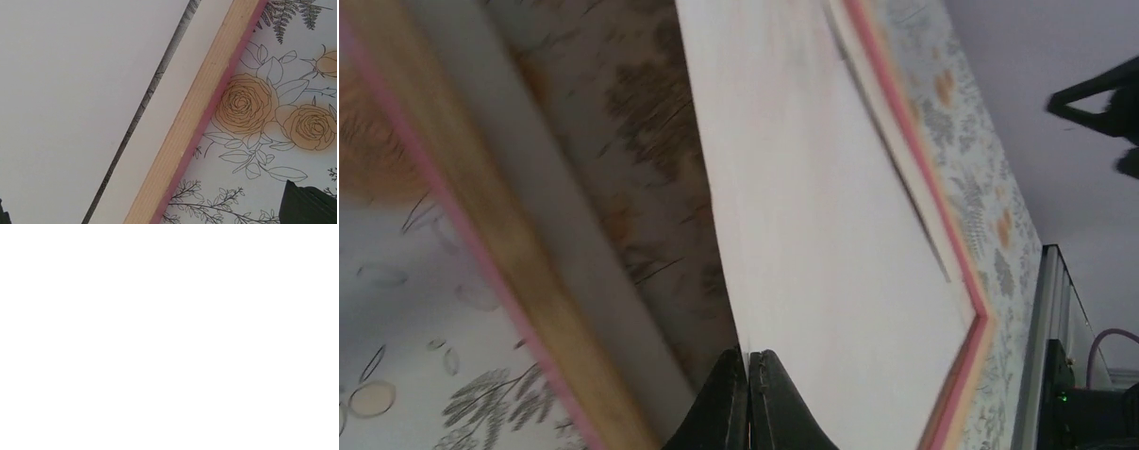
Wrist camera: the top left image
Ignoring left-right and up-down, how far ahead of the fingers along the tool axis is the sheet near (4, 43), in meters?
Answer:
The axial distance from the jaws to the sheet near (4, 43) is 0.196 m.
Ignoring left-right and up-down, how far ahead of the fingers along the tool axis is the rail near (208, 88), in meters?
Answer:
The axial distance from the jaws to the rail near (208, 88) is 0.112 m.
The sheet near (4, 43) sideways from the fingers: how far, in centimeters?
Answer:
Measured left/right from the fingertips, the sheet near (4, 43) sits 12.1 cm to the left.
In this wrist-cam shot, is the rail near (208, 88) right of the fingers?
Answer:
Yes
